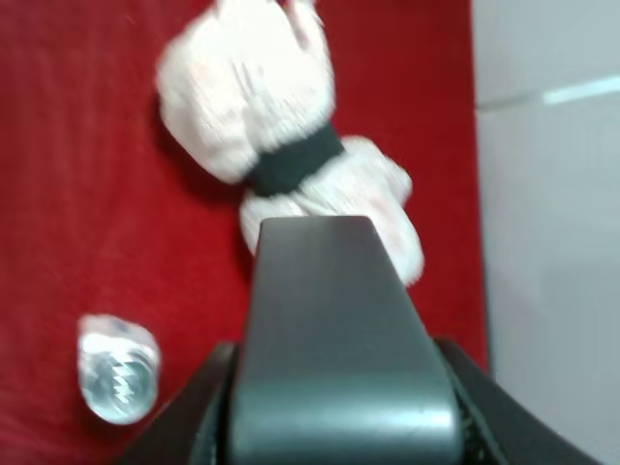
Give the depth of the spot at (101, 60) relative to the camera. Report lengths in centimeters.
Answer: 34.3
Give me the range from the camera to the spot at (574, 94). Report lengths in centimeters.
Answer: 37.8
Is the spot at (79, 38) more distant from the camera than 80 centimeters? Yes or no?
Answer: No.
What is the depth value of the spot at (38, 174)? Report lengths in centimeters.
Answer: 33.6
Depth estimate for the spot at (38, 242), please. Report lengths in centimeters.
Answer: 33.8
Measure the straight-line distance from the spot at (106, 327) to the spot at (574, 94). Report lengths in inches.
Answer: 12.5
